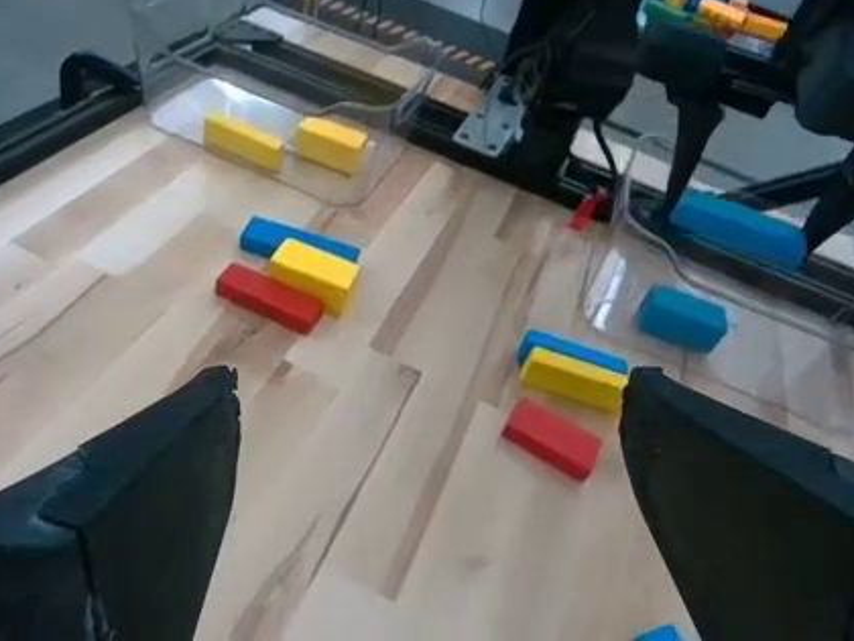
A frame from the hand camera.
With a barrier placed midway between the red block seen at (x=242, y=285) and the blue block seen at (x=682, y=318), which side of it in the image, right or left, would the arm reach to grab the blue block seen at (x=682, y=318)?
right
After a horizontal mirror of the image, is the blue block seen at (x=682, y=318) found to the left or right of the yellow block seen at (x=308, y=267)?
left
